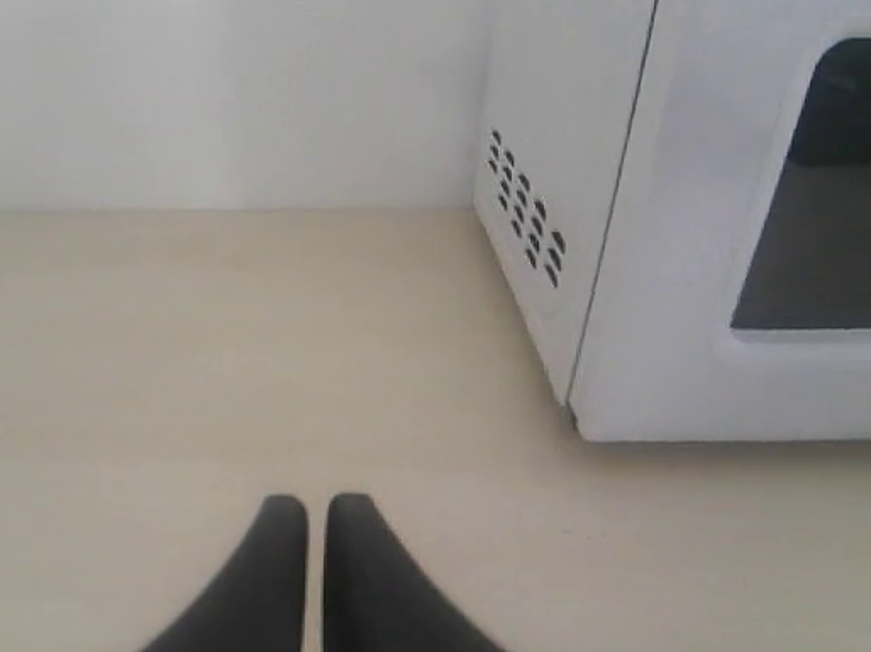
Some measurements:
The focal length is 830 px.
In image space, the end effector points at the microwave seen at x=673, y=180 after moving up.
The left-right offset of the microwave with respect to the end effector is 13.4 centimetres to the right.
Counting only the direction the gripper points, the microwave is ahead of the jaw tips by 23.1 centimetres.
